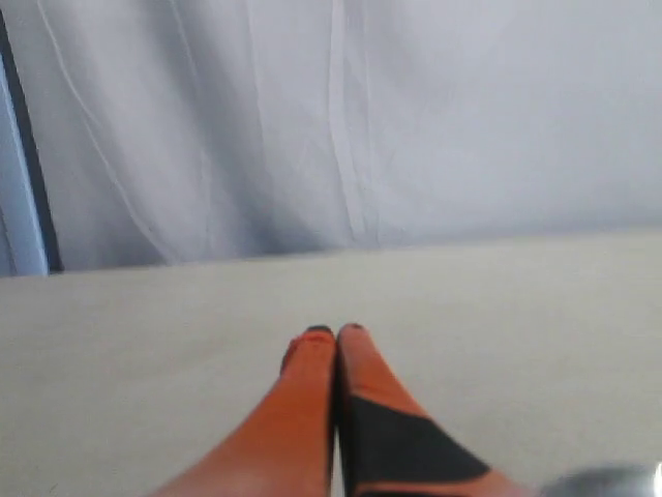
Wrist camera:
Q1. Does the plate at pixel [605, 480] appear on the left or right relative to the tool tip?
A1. I'd say right.

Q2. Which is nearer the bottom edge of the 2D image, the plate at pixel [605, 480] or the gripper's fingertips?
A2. The plate at pixel [605, 480] is closer to the bottom edge than the gripper's fingertips.

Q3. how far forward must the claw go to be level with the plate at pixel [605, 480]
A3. The plate at pixel [605, 480]: 16.8 cm.

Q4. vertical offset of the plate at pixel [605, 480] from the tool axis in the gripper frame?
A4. Approximately 21.6 cm down.

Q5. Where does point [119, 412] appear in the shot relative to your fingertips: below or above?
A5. Point [119, 412] appears below the fingertips in the shot.

